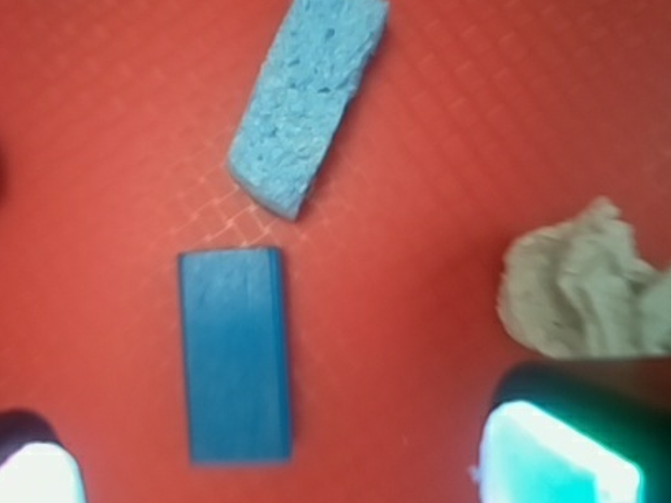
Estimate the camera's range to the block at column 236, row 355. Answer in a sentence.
Its depth is about 15.8 cm.
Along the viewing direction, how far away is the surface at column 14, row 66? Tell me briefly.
Estimated at 17.3 cm.
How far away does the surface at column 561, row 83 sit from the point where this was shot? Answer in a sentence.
The depth is 17.4 cm.
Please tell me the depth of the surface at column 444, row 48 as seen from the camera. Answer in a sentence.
Its depth is about 17.4 cm.
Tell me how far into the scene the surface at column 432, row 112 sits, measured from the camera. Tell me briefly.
About 17.3 cm.
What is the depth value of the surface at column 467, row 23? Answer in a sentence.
I'd estimate 17.4 cm.
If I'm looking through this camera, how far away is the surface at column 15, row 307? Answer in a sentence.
It's 17.1 cm away.
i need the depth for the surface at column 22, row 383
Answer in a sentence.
That's 17.0 cm.
